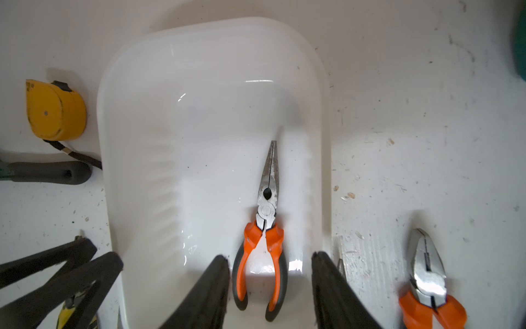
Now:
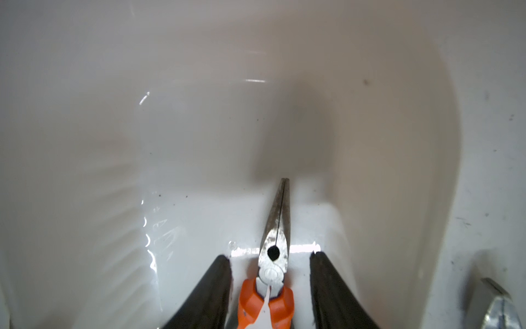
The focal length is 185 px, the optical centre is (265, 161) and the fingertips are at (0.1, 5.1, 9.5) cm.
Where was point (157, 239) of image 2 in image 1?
[186, 200]
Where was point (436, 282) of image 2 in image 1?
[385, 235]
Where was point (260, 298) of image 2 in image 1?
[259, 229]
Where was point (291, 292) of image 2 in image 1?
[282, 230]
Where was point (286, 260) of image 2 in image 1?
[276, 198]
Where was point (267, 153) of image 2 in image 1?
[259, 127]
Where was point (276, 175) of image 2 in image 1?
[265, 142]
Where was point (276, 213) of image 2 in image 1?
[268, 164]
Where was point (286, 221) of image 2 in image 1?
[276, 169]
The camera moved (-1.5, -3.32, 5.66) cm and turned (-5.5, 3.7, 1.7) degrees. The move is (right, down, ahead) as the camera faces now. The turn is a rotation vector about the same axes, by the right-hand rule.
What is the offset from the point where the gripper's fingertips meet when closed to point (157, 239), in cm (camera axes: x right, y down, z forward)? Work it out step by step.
Match in image 1: (186, 200)
Lens distortion: small
Without the rotation = (186, 200) rotated by (5.5, -3.7, -1.7) degrees = (174, 185)
Parallax in y = 185 − 239 = -54 px
Pixels from centre = 185 − 161 = 24 px
Depth = (focal length × move down − pixels from centre × move ahead) / parallax = (185 × (-3.32) − 24 × 5.66) / (-54) = (-614.2 − 135.84) / (-54) = -750.04 / (-54) = 13.9 cm
Right of the camera ≈ -8.2 cm
Down from the camera ≈ 5.5 cm
Offset = (right, down, depth) − fingertips = (-8.2, 5.5, 13.9) − (0.1, 5.1, 9.5) = (-8.3, 0.4, 4.4) cm
Between the fingers? no
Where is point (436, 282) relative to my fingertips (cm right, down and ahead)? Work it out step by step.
Match in image 1: (385, 235)
Lens distortion: small
Without the rotation = (385, 235) rotated by (5.5, -3.7, -1.7) degrees = (367, 210)
Parallax in y = 210 − 282 = -72 px
Pixels from centre = 210 − 161 = 49 px
Depth = (focal length × move down − pixels from centre × move ahead) / parallax = (185 × (-3.32) − 49 × 5.66) / (-72) = (-614.2 − 277.34) / (-72) = -891.54 / (-72) = 12.4 cm
Right of the camera ≈ 11.5 cm
Down from the camera ≈ 7.7 cm
Offset = (right, down, depth) − fingertips = (11.5, 7.7, 12.4) − (0.1, 5.1, 9.5) = (11.4, 2.6, 2.9) cm
Between the fingers? no
